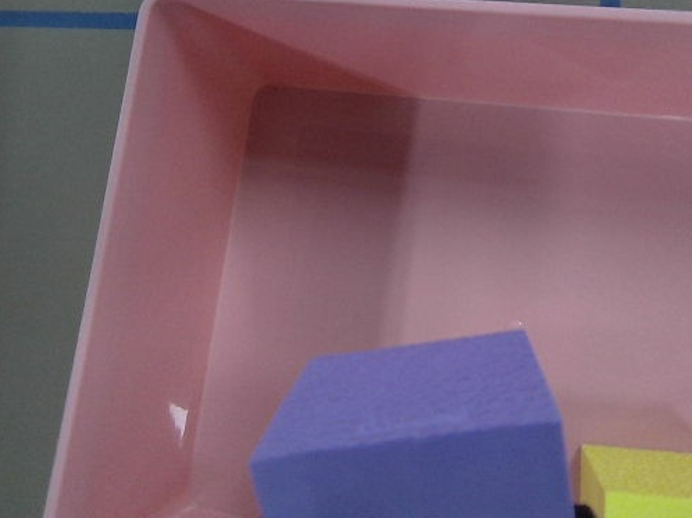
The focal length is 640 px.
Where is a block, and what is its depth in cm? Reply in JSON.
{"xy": [435, 428], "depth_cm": 11.5}
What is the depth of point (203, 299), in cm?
32.1
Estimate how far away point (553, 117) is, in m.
0.32
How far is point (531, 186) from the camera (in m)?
0.32
